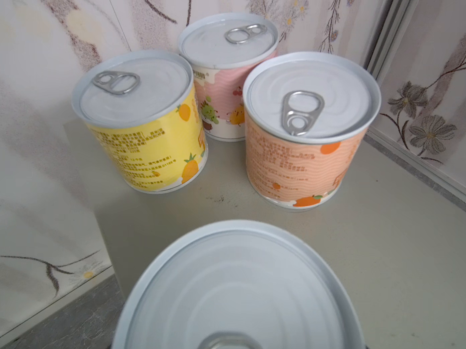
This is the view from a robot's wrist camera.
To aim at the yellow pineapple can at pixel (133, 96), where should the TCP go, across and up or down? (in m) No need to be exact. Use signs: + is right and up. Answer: (-0.06, 0.08)
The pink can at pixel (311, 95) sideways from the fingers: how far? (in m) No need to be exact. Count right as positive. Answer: 0.04
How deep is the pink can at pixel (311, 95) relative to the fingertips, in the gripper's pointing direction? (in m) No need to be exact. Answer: 0.08
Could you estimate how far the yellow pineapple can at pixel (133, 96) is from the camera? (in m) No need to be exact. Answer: 0.14
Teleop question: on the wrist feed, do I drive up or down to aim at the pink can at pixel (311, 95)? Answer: up
